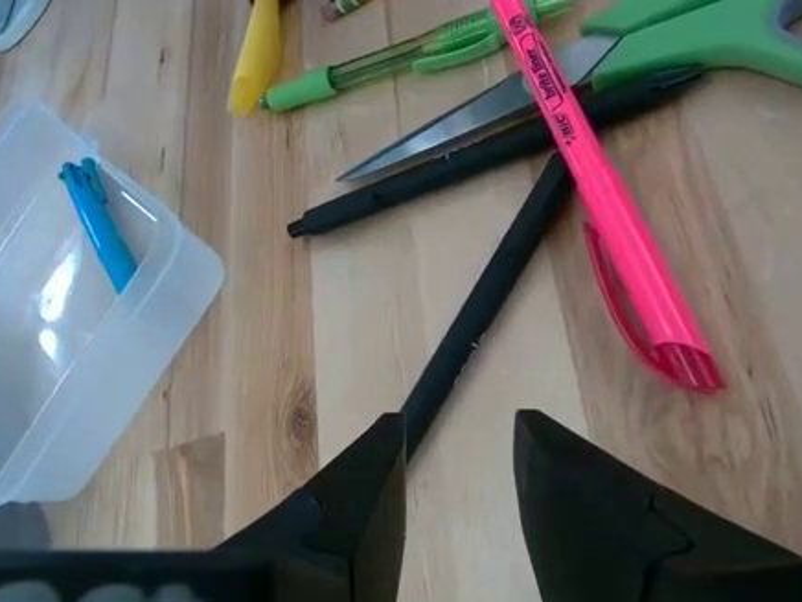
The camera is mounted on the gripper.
[request] Please determine whether the black pen at (490, 293) exceeds 50mm in straight-line distance from the gripper's fingertips.
A) No B) Yes
[reply] B
[request] right or left: gripper position relative to the pink highlighter at (600, 203) in the photo?
A) right B) left
[reply] B
